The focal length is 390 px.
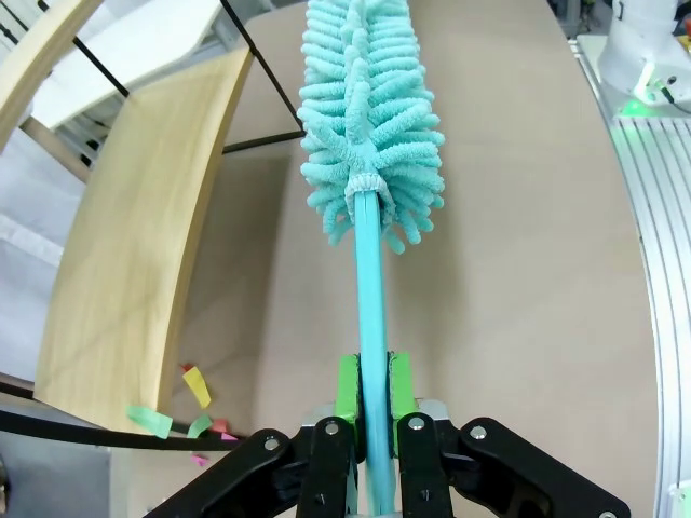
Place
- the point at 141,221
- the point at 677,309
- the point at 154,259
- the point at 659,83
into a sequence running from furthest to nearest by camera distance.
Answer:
the point at 659,83 → the point at 677,309 → the point at 141,221 → the point at 154,259

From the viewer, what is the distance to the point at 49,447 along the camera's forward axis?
1511mm

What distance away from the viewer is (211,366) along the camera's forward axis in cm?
42.8

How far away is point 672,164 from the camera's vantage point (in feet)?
1.54

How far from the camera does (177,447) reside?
9.89 inches

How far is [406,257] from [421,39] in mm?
370

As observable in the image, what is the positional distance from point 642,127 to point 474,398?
0.56m

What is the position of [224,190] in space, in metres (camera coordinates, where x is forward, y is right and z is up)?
(0.528, -0.177, 0.107)

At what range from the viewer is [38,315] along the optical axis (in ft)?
1.42

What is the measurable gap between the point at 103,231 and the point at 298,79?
1.285ft

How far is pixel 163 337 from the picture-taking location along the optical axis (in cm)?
26.2

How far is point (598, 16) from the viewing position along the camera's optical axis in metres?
1.52

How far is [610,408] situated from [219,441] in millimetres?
355

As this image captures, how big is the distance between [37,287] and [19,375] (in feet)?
0.48

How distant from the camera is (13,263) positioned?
0.40 meters

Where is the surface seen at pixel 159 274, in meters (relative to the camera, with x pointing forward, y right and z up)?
(0.286, -0.151, -0.007)

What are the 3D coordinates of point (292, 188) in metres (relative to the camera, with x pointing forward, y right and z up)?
(0.489, -0.073, 0.099)

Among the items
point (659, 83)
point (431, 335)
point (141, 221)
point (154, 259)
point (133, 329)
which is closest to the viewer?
point (133, 329)

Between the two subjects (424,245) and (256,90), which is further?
(256,90)

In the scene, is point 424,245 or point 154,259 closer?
point 154,259

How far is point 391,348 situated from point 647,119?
0.60m

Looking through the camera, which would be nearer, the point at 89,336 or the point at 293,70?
the point at 89,336

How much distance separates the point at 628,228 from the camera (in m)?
0.34
